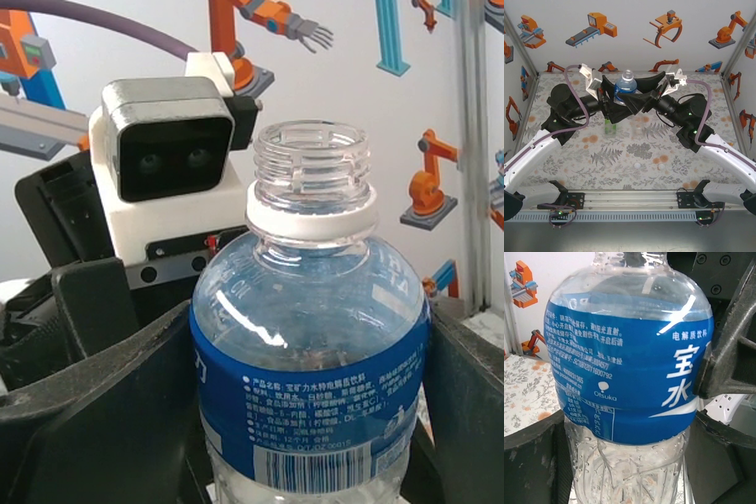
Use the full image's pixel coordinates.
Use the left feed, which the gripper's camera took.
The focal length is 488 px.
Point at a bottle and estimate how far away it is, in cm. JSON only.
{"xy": [307, 367], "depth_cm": 10.3}
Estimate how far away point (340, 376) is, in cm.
10.4
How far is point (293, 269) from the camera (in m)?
0.115
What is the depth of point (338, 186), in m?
0.110
